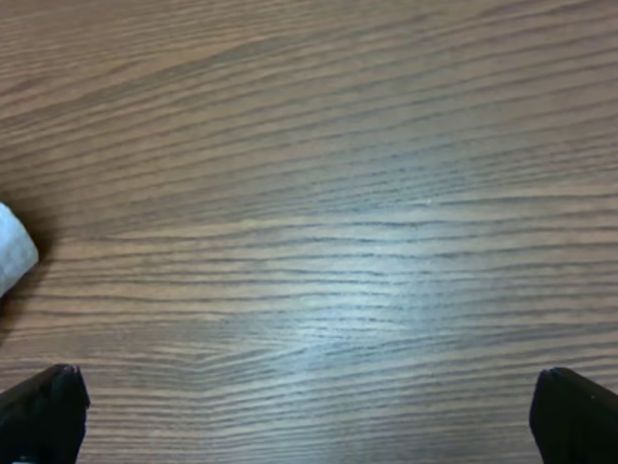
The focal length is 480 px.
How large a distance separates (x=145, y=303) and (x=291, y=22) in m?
0.196

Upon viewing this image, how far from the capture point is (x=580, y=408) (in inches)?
3.16

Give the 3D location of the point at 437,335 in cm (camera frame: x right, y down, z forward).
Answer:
(6.6, 5.3, 24.6)

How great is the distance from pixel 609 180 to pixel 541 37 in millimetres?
92

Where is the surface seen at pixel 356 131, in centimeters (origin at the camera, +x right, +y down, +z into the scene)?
(2.8, -5.9, 28.0)

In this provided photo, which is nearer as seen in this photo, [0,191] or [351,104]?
[351,104]

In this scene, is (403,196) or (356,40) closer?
(403,196)

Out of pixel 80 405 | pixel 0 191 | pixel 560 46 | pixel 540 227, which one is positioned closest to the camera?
pixel 80 405

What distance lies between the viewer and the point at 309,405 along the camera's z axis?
248 millimetres

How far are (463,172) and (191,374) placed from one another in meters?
0.184

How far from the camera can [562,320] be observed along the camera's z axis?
9.34 inches

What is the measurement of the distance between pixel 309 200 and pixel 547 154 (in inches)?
5.21

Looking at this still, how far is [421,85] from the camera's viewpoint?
279mm

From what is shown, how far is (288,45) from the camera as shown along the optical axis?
0.301m

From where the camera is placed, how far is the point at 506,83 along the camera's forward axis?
271 mm

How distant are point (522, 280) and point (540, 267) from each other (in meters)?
0.011

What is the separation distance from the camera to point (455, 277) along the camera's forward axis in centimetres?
25.1

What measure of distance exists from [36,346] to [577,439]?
0.941ft

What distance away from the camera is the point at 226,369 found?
0.851 feet

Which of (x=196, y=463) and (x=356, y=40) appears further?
(x=356, y=40)

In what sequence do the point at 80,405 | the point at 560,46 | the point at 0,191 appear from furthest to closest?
the point at 0,191 > the point at 560,46 > the point at 80,405

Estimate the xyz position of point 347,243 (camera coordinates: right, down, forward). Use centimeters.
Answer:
(2.1, 0.6, 26.5)

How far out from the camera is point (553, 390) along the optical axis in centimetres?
8.9
